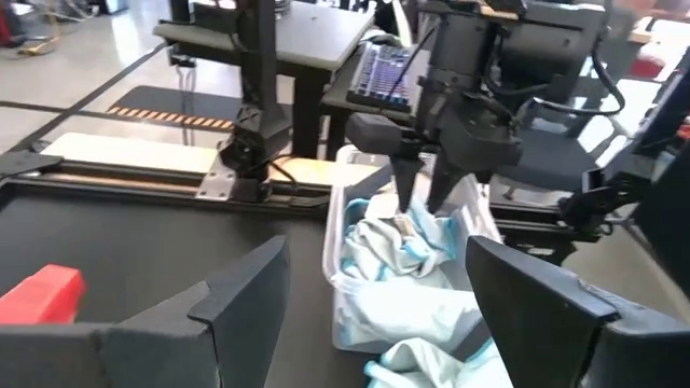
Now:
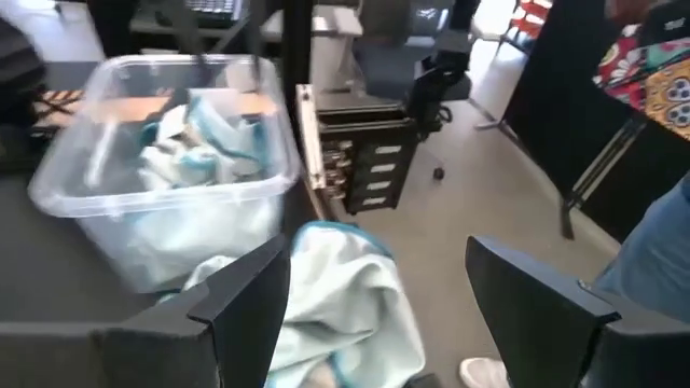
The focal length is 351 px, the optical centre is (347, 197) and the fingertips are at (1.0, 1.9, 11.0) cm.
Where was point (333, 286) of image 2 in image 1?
out of view
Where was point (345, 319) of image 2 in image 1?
out of view
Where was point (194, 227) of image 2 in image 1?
[399, 306]
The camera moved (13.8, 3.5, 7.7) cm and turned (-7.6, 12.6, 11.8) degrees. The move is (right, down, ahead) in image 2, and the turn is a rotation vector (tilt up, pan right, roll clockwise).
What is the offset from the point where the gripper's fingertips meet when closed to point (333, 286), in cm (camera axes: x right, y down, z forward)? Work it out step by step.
Same point in image 1: out of view, so can't triangulate
Estimated depth ≈ 26.3 cm
Right of the camera = (x - centre x) * depth / focal length = (333 - 347) * 26.3 / 351 = -1.0 cm
Down from the camera = (y - centre y) * depth / focal length = (286 - 197) * 26.3 / 351 = 6.7 cm
Offset = (right, down, depth) - fingertips = (-1.0, 6.7, 26.3) - (1.0, 1.9, 11.0) = (-2.0, 4.8, 15.3) cm
Between the fingers? no
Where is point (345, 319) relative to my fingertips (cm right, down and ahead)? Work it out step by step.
Same point in image 1: out of view, so can't triangulate
Estimated depth ≈ 28.0 cm
Right of the camera = (x - centre x) * depth / focal length = (345 - 347) * 28.0 / 351 = -0.2 cm
Down from the camera = (y - centre y) * depth / focal length = (319 - 197) * 28.0 / 351 = 9.7 cm
Offset = (right, down, depth) - fingertips = (-0.2, 9.7, 28.0) - (1.0, 1.9, 11.0) = (-1.2, 7.8, 17.0) cm
Between the fingers? no
